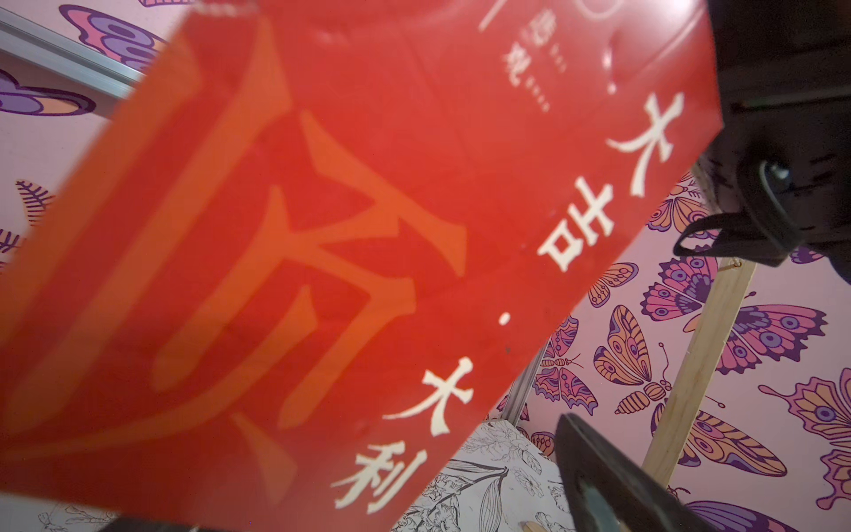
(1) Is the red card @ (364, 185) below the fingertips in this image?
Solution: No.
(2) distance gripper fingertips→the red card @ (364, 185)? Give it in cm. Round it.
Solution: 8 centimeters, roughly.
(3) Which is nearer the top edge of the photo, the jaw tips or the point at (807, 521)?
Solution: The jaw tips are nearer the top of the photo than the point at (807, 521).
